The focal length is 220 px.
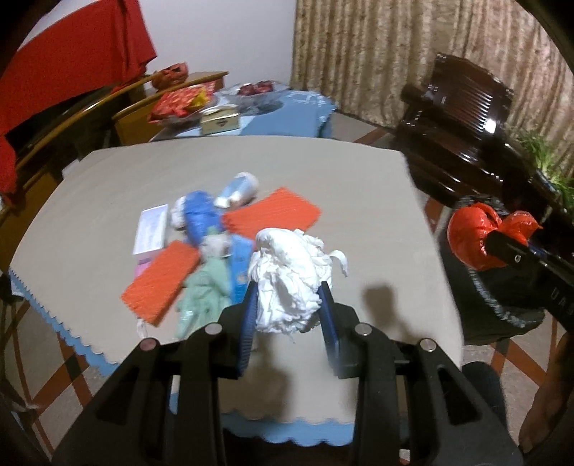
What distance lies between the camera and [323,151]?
0.524 m

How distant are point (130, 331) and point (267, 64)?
2527mm

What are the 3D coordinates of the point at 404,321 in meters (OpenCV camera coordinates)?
(0.161, 0.119, 0.259)

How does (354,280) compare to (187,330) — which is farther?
(354,280)

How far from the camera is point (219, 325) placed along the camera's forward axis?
0.079 meters

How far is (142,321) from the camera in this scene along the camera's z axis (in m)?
0.252

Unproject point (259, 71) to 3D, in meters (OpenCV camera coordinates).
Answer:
(-0.306, -1.719, 1.826)

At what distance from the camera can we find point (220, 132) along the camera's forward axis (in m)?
0.607

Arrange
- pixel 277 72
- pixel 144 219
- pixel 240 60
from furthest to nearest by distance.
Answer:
1. pixel 277 72
2. pixel 240 60
3. pixel 144 219

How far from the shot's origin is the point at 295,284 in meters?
0.111

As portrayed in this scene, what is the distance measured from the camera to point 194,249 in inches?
12.08

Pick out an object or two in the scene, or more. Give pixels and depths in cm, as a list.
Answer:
- white wad (290, 276): 11.3 cm
- table (358, 172): 47.2 cm

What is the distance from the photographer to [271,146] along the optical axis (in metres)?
0.538

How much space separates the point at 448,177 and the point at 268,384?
54.91 inches

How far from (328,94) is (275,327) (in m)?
2.564

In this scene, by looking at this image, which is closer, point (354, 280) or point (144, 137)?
point (354, 280)

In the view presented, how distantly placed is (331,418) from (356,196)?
14.96 inches

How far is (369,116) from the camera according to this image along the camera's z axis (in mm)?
1958
